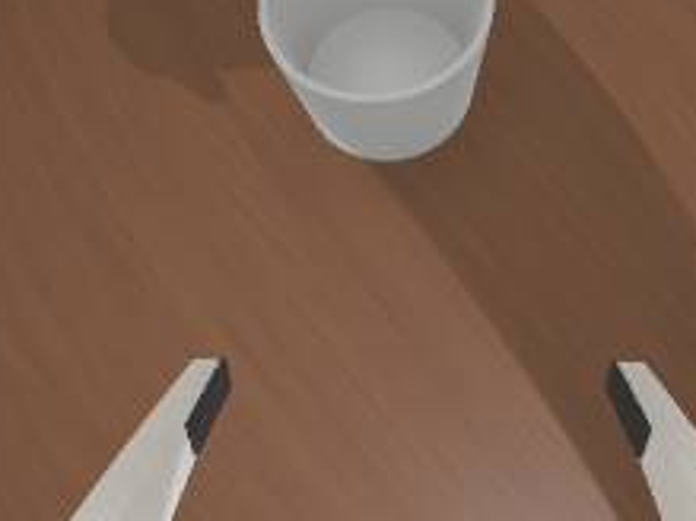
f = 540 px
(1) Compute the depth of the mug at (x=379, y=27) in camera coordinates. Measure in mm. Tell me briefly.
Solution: In this image, the depth of the mug at (x=379, y=27) is roughly 260 millimetres.
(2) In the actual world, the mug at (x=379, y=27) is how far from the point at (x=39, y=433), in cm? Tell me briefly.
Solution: Straight-line distance, the mug at (x=379, y=27) to the point at (x=39, y=433): 30 centimetres.
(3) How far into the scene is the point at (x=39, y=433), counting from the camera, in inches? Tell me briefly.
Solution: Measured from the camera, the point at (x=39, y=433) is 11 inches away.
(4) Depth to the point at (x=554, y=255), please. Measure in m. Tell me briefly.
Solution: The distance between the lens and the point at (x=554, y=255) is 0.25 metres.
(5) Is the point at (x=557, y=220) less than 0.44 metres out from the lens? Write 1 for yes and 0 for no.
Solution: 1
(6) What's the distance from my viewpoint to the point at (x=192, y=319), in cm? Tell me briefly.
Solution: The point at (x=192, y=319) has a depth from the camera of 27 centimetres.
